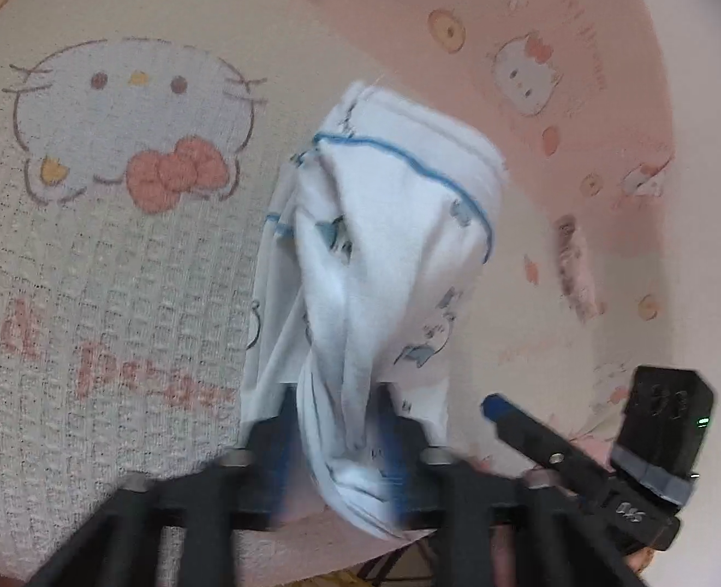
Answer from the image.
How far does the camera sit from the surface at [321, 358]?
In this image, the depth of the surface at [321, 358] is roughly 9.9 centimetres.

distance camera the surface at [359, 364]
From the lens, the surface at [359, 364] is about 9.4 centimetres away.

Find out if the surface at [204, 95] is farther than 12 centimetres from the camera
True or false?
True.

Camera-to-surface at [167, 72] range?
The surface at [167, 72] appears at a camera distance of 15.7 centimetres.

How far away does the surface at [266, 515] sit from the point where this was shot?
The z-distance from the camera to the surface at [266, 515] is 6.0 centimetres.

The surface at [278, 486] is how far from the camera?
Measured from the camera, the surface at [278, 486] is 6.8 centimetres away.

